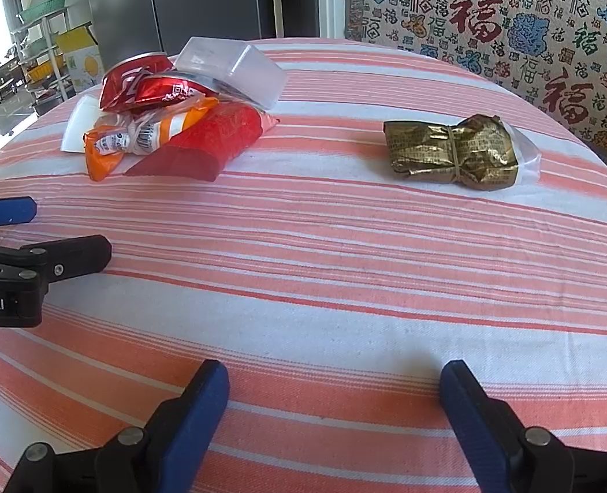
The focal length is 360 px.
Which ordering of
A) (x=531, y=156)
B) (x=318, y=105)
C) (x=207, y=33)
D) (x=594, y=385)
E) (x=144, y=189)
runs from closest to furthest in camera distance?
(x=594, y=385) < (x=531, y=156) < (x=144, y=189) < (x=318, y=105) < (x=207, y=33)

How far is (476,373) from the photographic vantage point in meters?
0.11

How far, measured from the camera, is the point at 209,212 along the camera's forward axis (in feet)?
0.59

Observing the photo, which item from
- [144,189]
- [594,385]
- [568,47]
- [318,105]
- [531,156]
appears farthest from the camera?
[568,47]

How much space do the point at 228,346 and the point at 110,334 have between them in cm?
5.6

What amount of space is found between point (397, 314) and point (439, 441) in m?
0.05

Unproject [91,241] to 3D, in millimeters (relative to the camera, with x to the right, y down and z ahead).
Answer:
(-101, -4, 148)

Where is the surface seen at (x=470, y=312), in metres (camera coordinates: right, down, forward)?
(0.067, 0.026, 0.130)

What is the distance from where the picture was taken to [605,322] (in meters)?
0.12

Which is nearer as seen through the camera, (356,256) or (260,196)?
(356,256)

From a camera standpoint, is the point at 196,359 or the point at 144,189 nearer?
the point at 196,359

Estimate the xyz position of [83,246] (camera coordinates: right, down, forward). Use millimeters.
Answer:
(-103, -2, 143)

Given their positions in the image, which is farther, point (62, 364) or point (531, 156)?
point (531, 156)

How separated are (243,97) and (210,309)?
0.17m

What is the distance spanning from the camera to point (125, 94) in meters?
0.20

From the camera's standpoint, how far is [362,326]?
130 mm

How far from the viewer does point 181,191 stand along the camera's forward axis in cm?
19.6

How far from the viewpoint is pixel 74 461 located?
62 millimetres

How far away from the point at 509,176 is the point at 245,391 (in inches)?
6.67

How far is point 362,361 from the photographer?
12.0 centimetres

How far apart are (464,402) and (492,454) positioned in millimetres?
22

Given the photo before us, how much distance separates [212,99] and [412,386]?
0.20 m

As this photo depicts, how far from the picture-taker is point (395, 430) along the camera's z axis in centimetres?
10.2
